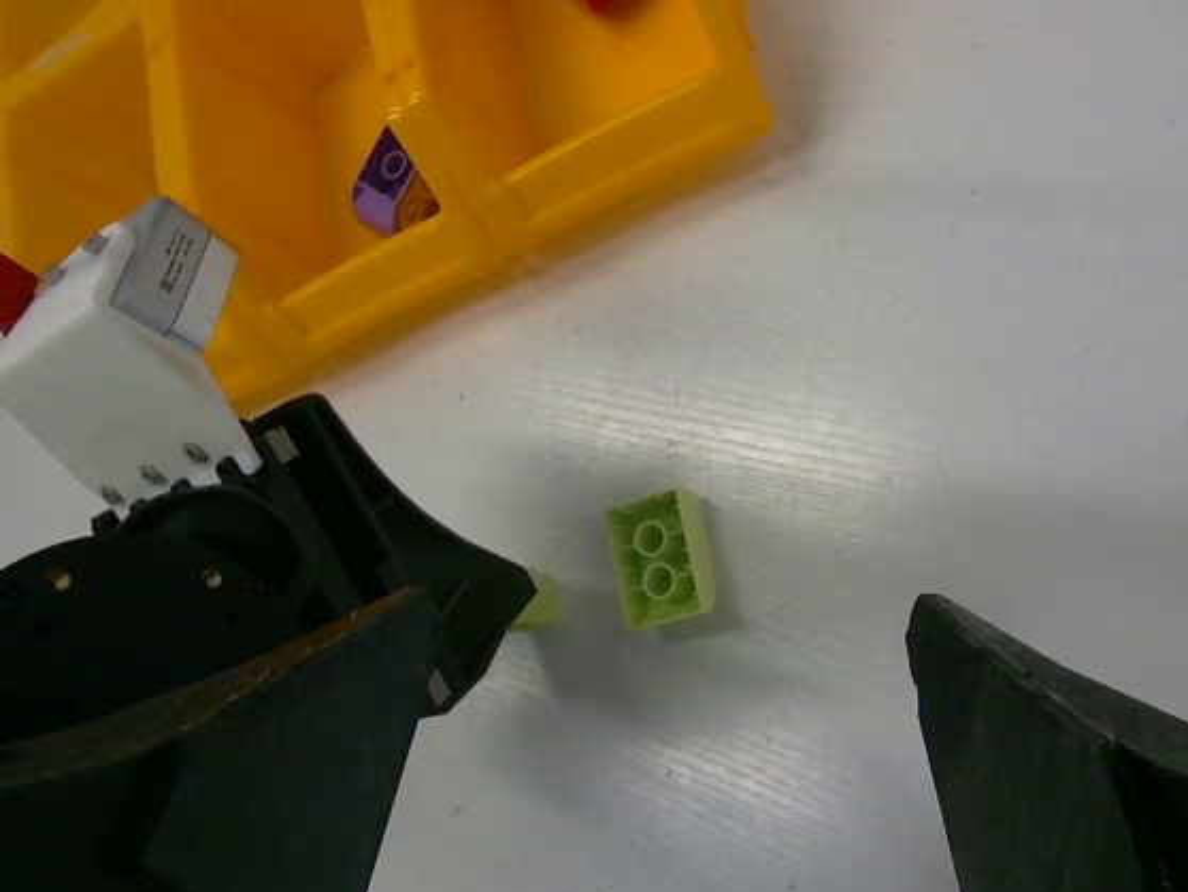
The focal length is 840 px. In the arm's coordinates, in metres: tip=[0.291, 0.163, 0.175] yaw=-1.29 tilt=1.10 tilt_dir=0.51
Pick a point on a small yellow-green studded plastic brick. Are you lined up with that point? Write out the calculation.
Small yellow-green studded plastic brick: pixel (661, 543)
Spot straight below the gripper: (871, 634)
Offset right in the image ≈ -0.075 m
Offset up in the image ≈ 0.034 m
Image right, in the arm's axes = (cos(yaw), sin(yaw)) = (cos(-1.29), sin(-1.29)) = (0.277, -0.961)
Image up, in the arm's axes = (-sin(yaw), cos(yaw)) = (0.961, 0.277)
Move = offset right * image right + offset up * image up = -0.075 * (0.277, -0.961) + 0.034 * (0.961, 0.277) = (0.012, 0.081) m
Goal = tip + move = (0.291, 0.163) + (0.012, 0.081) = (0.303, 0.244) m
Length of the move = sqrt(0.012^2 + 0.081^2) = 0.082 m
Lined up (within 0.02 m)? 0.082 >= 0.02, so no
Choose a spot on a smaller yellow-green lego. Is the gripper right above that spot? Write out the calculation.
Smaller yellow-green lego: pixel (541, 612)
Spot straight below the gripper: (871, 634)
Offset right in the image ≈ -0.135 m
Offset up in the image ≈ 0.010 m
Image right, in the arm's axes = (cos(yaw), sin(yaw)) = (cos(-1.29), sin(-1.29)) = (0.277, -0.961)
Image up, in the arm's axes = (-sin(yaw), cos(yaw)) = (0.961, 0.277)
Move = offset right * image right + offset up * image up = -0.135 * (0.277, -0.961) + 0.010 * (0.961, 0.277) = (-0.028, 0.133) m
Goal = tip + move = (0.291, 0.163) + (-0.028, 0.133) = (0.263, 0.296) m
Length of the move = sqrt((-0.028)^2 + 0.133^2) = 0.136 m
Lined up (within 0.02 m)? 0.136 >= 0.02, so no
